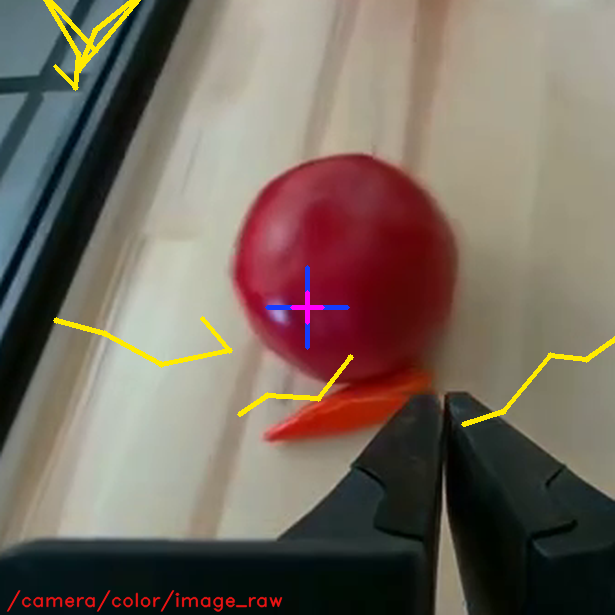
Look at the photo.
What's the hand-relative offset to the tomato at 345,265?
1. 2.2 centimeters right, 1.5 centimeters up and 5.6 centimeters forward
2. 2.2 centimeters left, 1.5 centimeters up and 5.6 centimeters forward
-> 2
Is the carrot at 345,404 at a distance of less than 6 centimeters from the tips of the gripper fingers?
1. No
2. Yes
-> 1
